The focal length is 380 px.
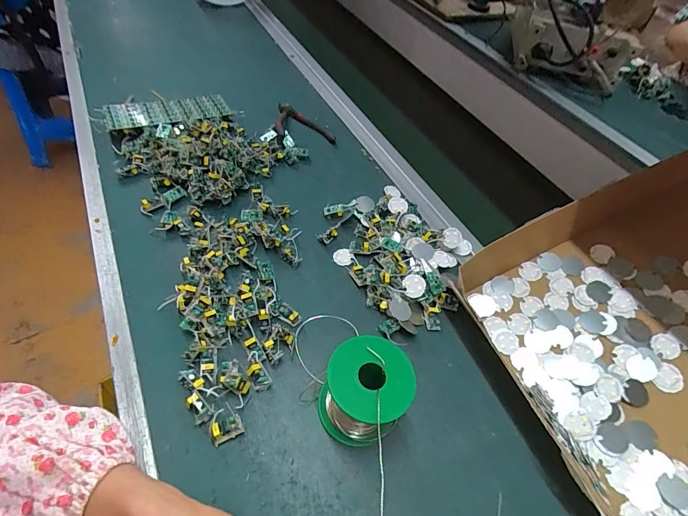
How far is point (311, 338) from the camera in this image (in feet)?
1.305

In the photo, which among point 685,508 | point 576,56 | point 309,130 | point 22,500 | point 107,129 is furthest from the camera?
point 576,56

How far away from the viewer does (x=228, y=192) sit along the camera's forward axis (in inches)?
18.87

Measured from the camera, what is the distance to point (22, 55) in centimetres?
115.9

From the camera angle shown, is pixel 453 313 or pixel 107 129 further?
pixel 107 129

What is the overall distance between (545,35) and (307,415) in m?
0.891

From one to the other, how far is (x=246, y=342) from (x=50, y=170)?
149.7cm

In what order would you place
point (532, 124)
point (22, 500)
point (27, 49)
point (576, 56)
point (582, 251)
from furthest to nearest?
point (27, 49) > point (532, 124) > point (576, 56) > point (582, 251) > point (22, 500)

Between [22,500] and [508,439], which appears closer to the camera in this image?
[22,500]

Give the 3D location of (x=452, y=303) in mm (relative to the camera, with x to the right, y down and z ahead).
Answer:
(122, 51, 429)

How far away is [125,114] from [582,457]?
26.67 inches

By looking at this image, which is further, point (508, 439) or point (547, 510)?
point (508, 439)

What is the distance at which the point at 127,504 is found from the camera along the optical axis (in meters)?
0.209

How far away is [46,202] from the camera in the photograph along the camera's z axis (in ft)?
4.608

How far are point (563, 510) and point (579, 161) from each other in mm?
877

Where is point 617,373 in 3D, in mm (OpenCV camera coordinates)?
(264, 111, 369)

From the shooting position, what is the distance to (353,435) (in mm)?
331

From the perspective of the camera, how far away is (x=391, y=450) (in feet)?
1.058

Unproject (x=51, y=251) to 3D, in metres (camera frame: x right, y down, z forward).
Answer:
(-1.054, -0.025, 1.382)

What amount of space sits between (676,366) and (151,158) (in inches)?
24.84

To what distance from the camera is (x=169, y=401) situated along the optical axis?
13.17 inches

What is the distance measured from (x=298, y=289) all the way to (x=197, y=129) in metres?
0.264

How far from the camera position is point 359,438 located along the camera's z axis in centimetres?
33.0
